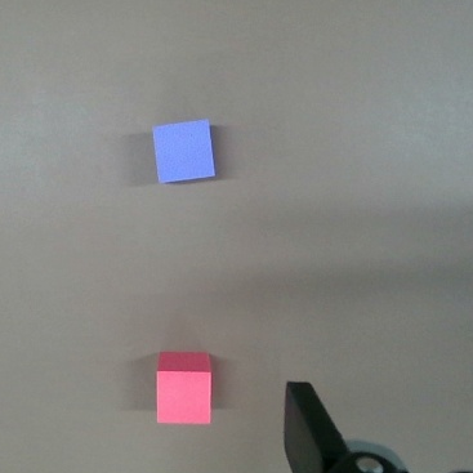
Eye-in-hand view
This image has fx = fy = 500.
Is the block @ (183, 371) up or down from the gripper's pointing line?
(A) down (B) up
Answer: (A) down
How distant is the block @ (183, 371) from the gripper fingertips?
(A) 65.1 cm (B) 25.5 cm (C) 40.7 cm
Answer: (C) 40.7 cm
